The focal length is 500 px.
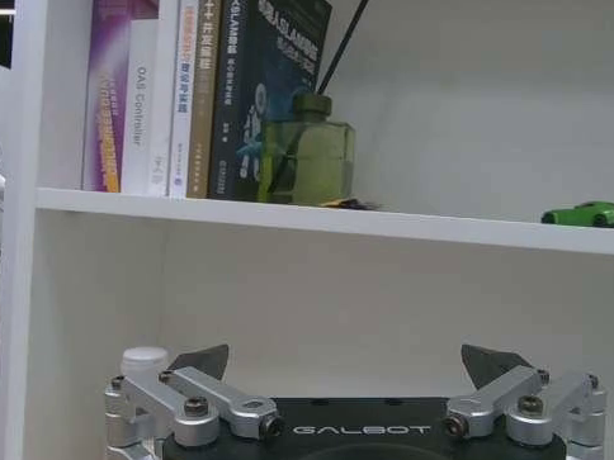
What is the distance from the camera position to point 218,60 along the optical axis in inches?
18.05

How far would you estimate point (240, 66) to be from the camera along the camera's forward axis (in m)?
0.454

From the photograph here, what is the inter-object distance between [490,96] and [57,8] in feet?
1.511

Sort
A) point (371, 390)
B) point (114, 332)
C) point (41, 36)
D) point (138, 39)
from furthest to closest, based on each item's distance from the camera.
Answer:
point (371, 390) > point (114, 332) > point (138, 39) > point (41, 36)

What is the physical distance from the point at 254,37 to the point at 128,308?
1.128ft

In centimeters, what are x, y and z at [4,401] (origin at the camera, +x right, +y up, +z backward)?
(-27.1, -15.3, -44.4)

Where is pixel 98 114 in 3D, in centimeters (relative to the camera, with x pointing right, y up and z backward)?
(-20.4, 11.3, -49.1)

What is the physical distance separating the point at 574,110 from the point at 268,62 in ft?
1.156

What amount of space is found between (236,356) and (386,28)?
456mm

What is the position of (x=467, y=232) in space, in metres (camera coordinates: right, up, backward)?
(0.117, -0.002, -0.363)

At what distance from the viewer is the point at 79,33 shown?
47.7cm

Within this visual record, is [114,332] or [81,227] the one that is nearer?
[81,227]

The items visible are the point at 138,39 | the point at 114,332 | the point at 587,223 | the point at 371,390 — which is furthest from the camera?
the point at 371,390

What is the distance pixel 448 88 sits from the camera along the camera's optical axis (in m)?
0.594

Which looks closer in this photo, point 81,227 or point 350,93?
point 81,227

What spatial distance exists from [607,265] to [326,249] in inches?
12.87

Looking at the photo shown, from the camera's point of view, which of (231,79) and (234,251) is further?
(234,251)

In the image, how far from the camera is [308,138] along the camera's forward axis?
1.636 ft

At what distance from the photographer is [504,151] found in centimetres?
58.1

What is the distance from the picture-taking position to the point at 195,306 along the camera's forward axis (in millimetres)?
660

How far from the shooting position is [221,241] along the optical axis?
0.652 meters

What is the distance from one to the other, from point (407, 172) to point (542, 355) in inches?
10.55

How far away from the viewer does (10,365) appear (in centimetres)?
44.2
